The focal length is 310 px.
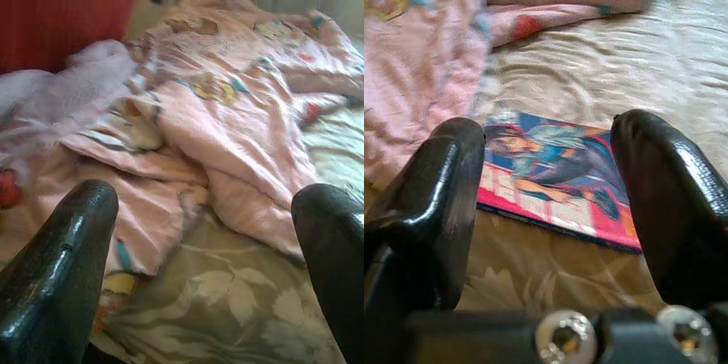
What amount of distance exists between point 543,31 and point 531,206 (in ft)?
1.202

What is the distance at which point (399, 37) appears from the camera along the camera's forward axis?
387mm

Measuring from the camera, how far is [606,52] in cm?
50.5

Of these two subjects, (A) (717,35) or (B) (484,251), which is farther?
(A) (717,35)

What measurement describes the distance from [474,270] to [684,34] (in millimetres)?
572

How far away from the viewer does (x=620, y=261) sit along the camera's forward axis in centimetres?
28.0

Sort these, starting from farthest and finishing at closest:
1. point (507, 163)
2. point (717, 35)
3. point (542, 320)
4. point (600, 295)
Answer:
point (717, 35) → point (507, 163) → point (600, 295) → point (542, 320)

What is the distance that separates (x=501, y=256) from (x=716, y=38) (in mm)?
580

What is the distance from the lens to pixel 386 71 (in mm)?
358

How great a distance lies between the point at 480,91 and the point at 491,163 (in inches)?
5.64

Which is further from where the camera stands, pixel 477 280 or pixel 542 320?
pixel 477 280

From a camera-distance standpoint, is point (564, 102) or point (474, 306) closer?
point (474, 306)

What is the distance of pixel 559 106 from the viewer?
0.406 meters

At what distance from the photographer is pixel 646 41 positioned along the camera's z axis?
0.540 meters

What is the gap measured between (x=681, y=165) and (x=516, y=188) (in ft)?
0.805

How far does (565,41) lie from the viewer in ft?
1.680

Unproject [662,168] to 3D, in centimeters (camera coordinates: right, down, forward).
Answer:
(2.6, -0.3, 6.8)

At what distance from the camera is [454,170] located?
0.064 m

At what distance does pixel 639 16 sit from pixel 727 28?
0.180 m

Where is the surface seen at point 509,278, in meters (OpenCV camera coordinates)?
(-0.035, 0.092, 0.289)

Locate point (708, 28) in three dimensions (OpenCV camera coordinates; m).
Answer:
(0.324, -0.307, 0.598)

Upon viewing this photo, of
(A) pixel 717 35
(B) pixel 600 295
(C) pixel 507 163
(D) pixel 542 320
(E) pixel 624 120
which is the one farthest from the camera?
(A) pixel 717 35

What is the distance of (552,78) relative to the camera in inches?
17.44
